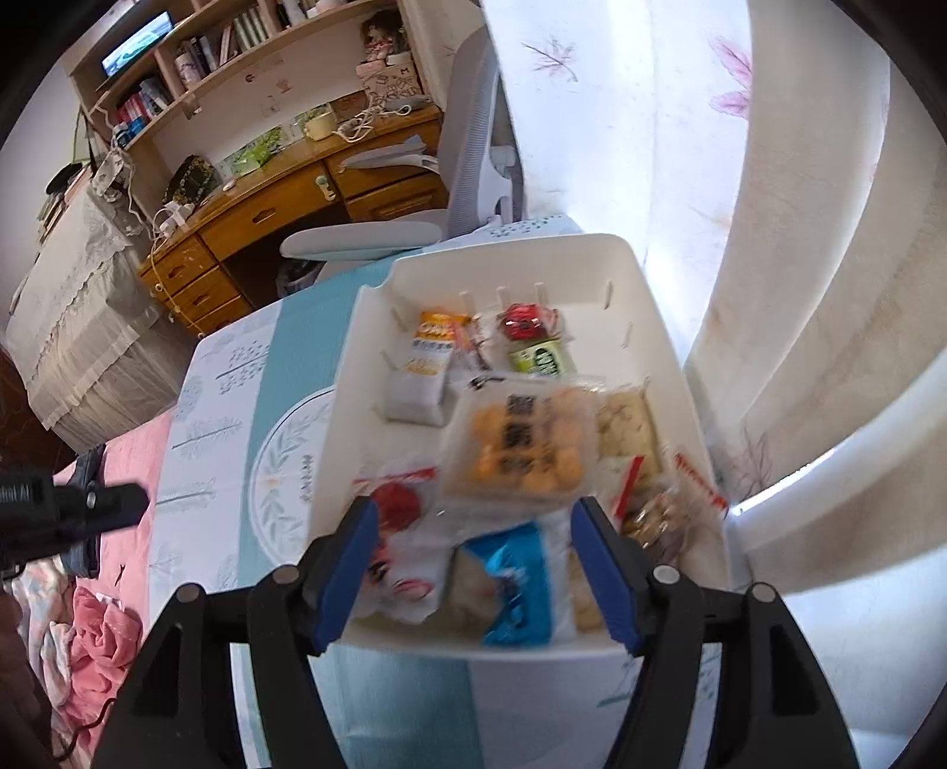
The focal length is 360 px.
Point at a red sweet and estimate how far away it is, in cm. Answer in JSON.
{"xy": [399, 503], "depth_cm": 20.6}
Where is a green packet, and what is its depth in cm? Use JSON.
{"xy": [547, 359], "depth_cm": 31.4}
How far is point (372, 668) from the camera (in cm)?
22.5
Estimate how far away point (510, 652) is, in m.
0.154
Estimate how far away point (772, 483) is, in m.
0.173
